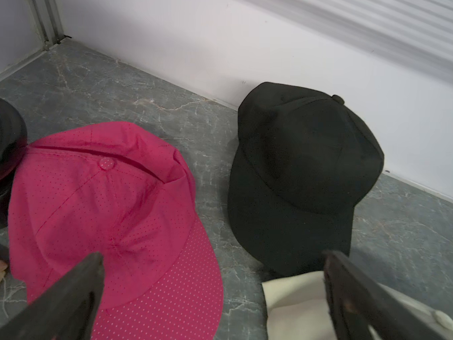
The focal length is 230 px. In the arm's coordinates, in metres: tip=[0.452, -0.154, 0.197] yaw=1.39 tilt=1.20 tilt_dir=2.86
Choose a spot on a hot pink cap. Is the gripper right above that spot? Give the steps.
Hot pink cap: at (107, 203)
Where the gripper would land: (165, 312)
Offset right in the picture ≈ -0.076 m
Offset up in the picture ≈ 0.086 m
Picture right, in the arm's axes = (cos(yaw), sin(yaw)) = (cos(1.39), sin(1.39)) = (0.180, 0.984)
Picture up, in the arm's axes = (-sin(yaw), cos(yaw)) = (-0.984, 0.180)
Move = offset right × picture right + offset up × picture up = -0.076 × (0.180, 0.984) + 0.086 × (-0.984, 0.180) = (-0.098, -0.059) m
Target = tip + move = (0.452, -0.154) + (-0.098, -0.059) = (0.354, -0.213) m
Distance to move = √((-0.098)² + (-0.059)²) = 0.114 m
Lined up (within 0.02 m)? 0.114 ≥ 0.02, so no
